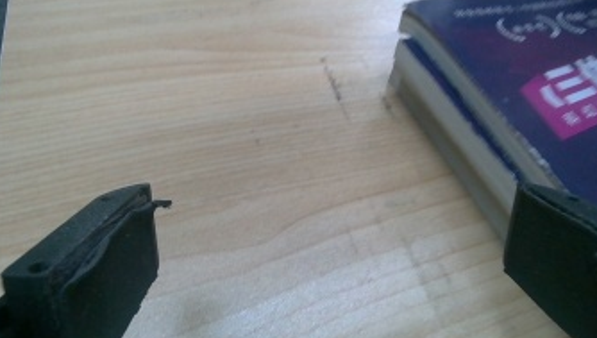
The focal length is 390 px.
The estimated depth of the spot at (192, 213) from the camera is 142 millimeters.
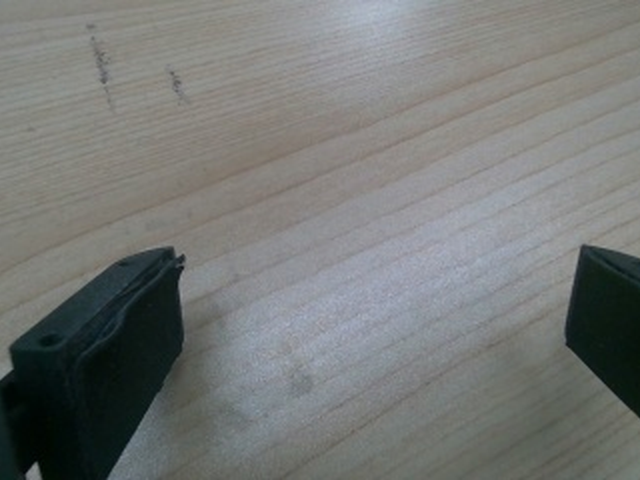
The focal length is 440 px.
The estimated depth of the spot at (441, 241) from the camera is 120 millimeters.
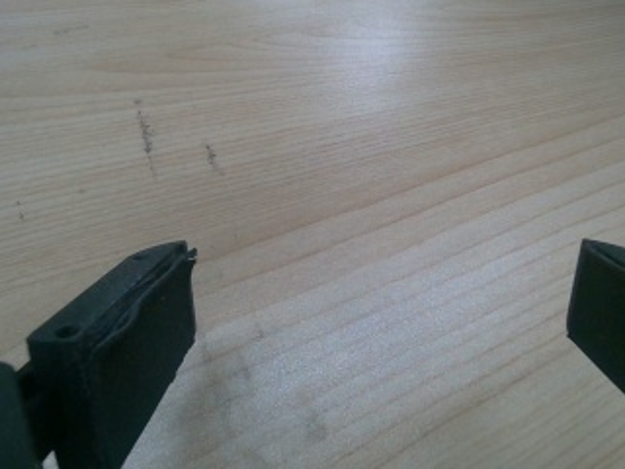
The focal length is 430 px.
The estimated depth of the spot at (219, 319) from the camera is 127 millimeters.
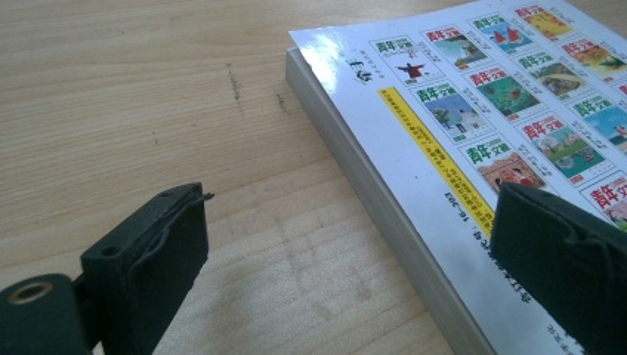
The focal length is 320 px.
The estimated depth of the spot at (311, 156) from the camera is 150 millimeters.
